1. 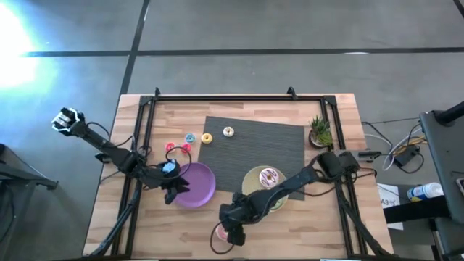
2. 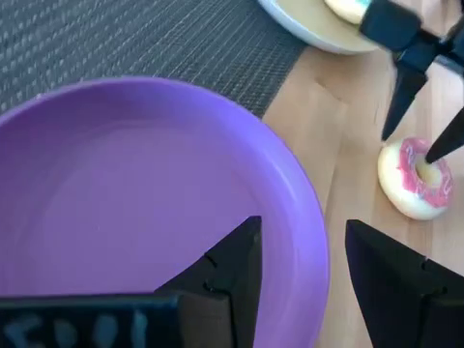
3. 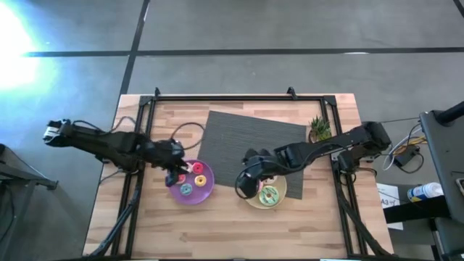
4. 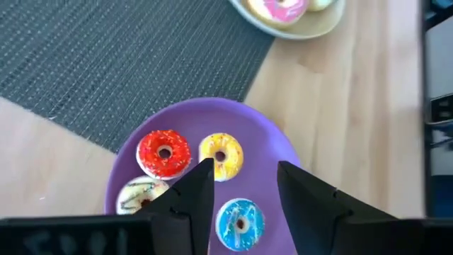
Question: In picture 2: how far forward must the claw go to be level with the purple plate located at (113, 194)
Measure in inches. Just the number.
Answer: 2.7

